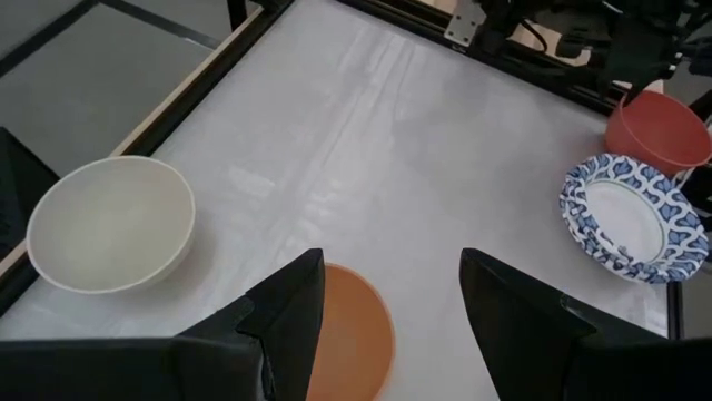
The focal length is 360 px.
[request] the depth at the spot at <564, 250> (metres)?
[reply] Roughly 0.515 metres from the viewpoint.
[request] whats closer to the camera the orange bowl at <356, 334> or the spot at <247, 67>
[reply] The closer one is the orange bowl at <356, 334>.
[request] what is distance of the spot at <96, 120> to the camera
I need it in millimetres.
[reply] Around 1491 millimetres.
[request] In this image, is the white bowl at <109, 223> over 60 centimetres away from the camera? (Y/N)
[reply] N
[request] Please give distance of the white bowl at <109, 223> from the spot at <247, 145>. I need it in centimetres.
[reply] Roughly 19.4 centimetres in a straight line.
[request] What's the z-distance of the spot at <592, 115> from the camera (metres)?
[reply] Its depth is about 0.679 metres.
